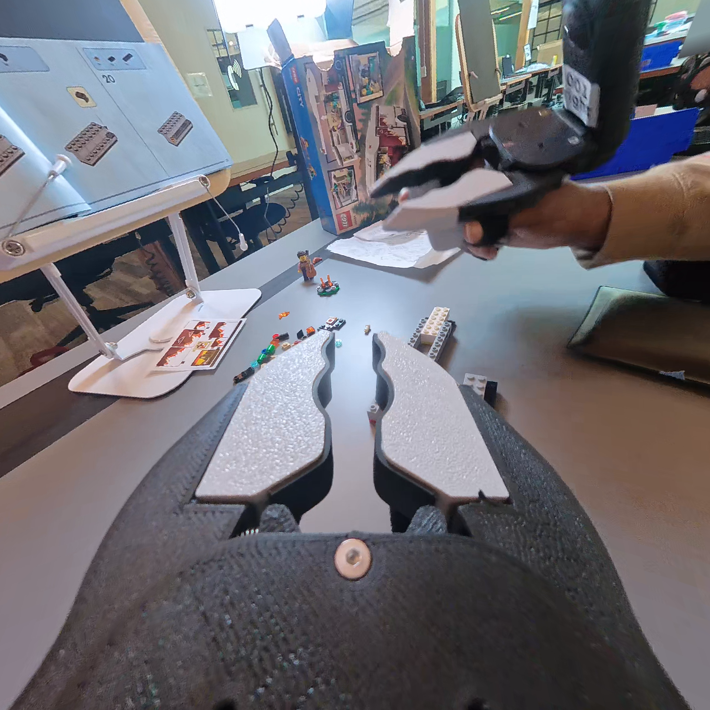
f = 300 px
<question>Camera-to-spot at (476, 114) range?</question>
<answer>100.9 cm</answer>
<question>Compared to the spot at (597, 386), how much farther from the lens is the spot at (676, 295)?</question>
<answer>5.7 cm</answer>
<question>For the log: distance between the spot at (430, 171) and the spot at (384, 267)?</question>
<answer>21.0 cm</answer>
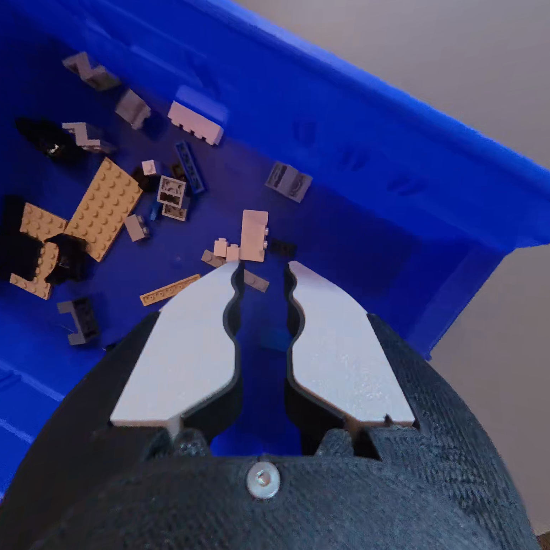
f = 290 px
<question>Camera-to-spot at (398, 322) range?</question>
<answer>15.4 cm</answer>
<question>Compared to the spot at (257, 106), how much farther from the lens is the spot at (55, 384)?</question>
<answer>5.4 cm</answer>
<question>For the log: distance between the spot at (33, 381) and the spot at (55, 384)?</question>
<answer>1.2 cm</answer>
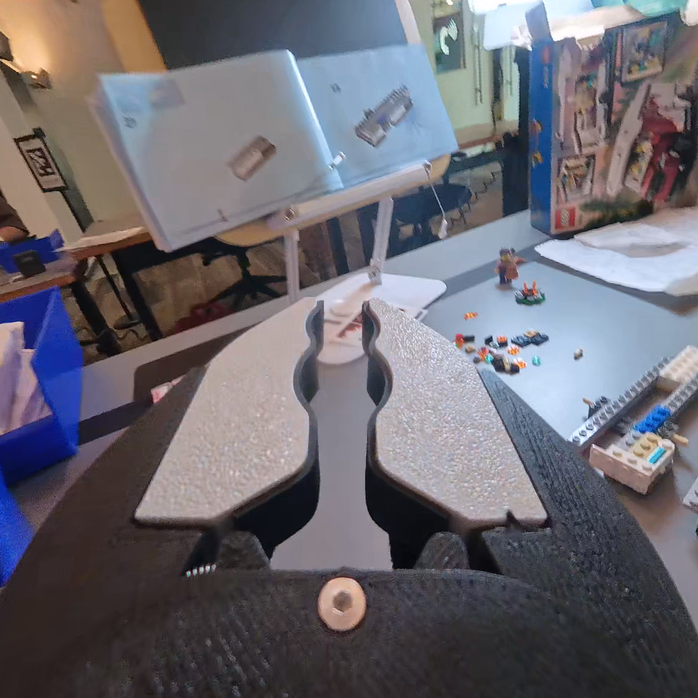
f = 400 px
<question>Camera-to-spot at (53, 247) range?</question>
<answer>167.2 cm</answer>
<question>Compared to the spot at (677, 628), how much farther from the lens is the spot at (431, 20)?</question>
<answer>427.5 cm</answer>
<question>For the log: distance between the spot at (268, 179) and the spot at (53, 247)?</question>
<answer>180.1 cm</answer>
